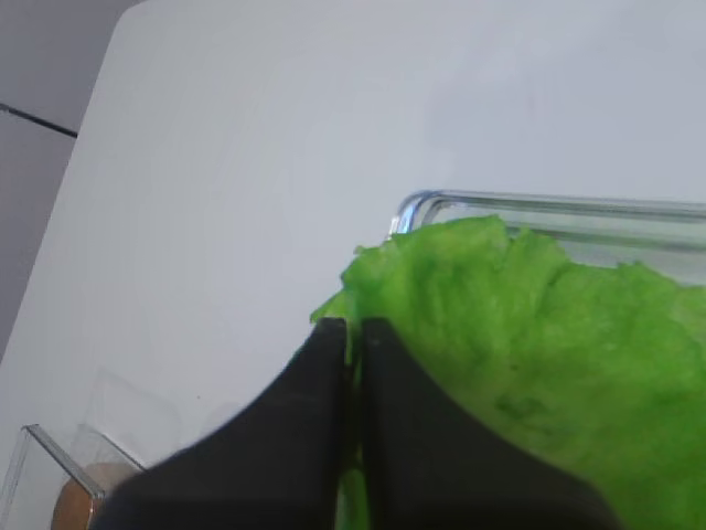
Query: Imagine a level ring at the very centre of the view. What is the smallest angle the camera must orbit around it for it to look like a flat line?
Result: 45 degrees
